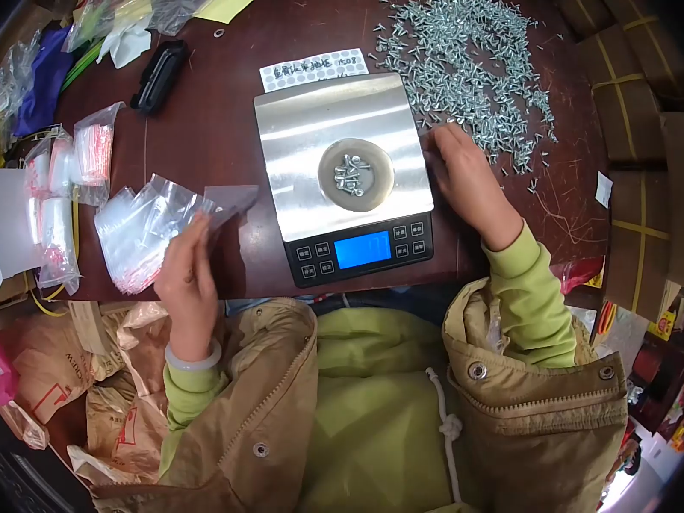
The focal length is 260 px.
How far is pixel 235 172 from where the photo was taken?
0.272 metres

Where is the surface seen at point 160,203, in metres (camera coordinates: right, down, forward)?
(-0.228, -0.067, 0.269)

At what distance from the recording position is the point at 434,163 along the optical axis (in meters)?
0.261

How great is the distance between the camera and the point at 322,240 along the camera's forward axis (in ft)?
0.906

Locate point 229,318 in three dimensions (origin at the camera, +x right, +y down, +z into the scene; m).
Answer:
(-0.185, 0.104, 0.400)

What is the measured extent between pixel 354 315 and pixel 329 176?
16.3cm

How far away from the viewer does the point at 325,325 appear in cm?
30.7

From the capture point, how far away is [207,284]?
9.06 inches

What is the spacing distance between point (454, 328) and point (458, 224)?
0.469ft

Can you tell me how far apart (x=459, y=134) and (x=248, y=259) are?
271mm

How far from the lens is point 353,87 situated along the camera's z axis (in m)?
0.721

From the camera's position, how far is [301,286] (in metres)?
0.298

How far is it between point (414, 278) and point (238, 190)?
0.765 ft

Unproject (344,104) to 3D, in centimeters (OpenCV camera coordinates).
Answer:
(1.1, -53.2, 81.5)

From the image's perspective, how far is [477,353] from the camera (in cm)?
16.6

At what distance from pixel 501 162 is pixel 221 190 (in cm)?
35.7

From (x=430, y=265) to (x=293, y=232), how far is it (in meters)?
0.167

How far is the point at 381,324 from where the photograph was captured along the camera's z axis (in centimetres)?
31.2
